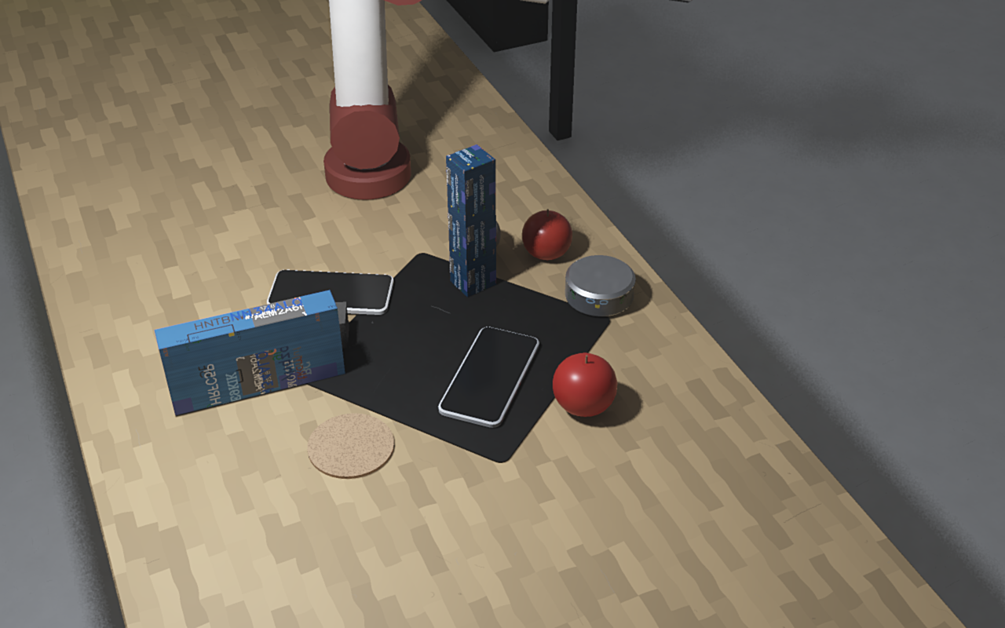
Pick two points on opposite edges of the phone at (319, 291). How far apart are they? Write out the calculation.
Real span ~ 14.8 cm
Endpoints: (271, 289), (390, 295)
Span in the image = sqrt((390 - 271)**2 + (295 - 289)**2) = 119 px
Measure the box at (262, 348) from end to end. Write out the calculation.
Real span ~ 19.2 cm
Endpoints: (164, 372), (339, 331)
Span in the image = sqrt((339 - 164)**2 + (372 - 331)**2) = 180 px
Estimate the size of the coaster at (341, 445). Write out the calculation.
Real span ~ 9.3 cm
Endpoints: (307, 445), (393, 445)
Span in the image = 393 - 307 = 86 px
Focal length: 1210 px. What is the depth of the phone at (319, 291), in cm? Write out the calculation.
Depth = focal length * real span / span in the image = 1210 * 14.8 / 119 = 150.5 cm
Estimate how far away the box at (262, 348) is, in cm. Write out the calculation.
Depth = focal length * real span / span in the image = 1210 * 19.2 / 180 = 129.1 cm
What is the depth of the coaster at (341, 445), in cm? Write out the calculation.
Depth = focal length * real span / span in the image = 1210 * 9.3 / 86 = 130.8 cm
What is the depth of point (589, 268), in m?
1.48
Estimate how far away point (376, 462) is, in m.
1.28
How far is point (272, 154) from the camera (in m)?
1.74
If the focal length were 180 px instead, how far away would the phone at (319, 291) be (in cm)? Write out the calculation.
Depth = focal length * real span / span in the image = 180 * 14.8 / 119 = 22.4 cm
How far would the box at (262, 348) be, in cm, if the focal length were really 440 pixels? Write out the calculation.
Depth = focal length * real span / span in the image = 440 * 19.2 / 180 = 46.9 cm
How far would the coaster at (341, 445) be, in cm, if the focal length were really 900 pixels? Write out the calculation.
Depth = focal length * real span / span in the image = 900 * 9.3 / 86 = 97.3 cm
